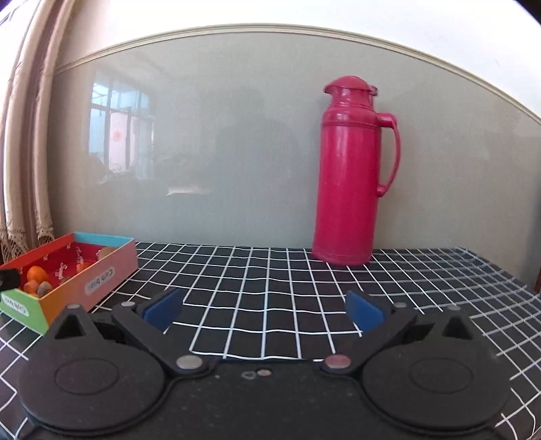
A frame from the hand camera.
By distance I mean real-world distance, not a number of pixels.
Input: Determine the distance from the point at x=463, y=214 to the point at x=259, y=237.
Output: Approximately 60.8 cm
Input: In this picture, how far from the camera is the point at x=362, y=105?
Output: Approximately 42.4 cm
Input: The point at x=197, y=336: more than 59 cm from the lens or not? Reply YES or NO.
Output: NO
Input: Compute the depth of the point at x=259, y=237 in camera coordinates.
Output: Approximately 61.0 cm
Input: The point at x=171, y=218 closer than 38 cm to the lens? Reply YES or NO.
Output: NO
